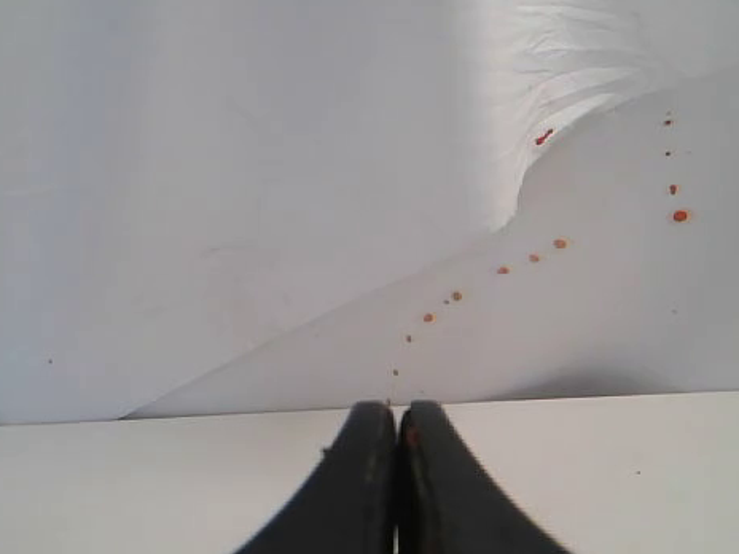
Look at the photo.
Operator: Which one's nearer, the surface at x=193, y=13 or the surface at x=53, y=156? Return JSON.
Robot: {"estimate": "surface at x=193, y=13"}
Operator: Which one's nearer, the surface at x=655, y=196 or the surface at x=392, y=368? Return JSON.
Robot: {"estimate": "surface at x=655, y=196"}
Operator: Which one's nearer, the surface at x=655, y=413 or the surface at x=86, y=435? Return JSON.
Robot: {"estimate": "surface at x=655, y=413"}
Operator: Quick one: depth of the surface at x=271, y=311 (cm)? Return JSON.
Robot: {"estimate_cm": 61.2}
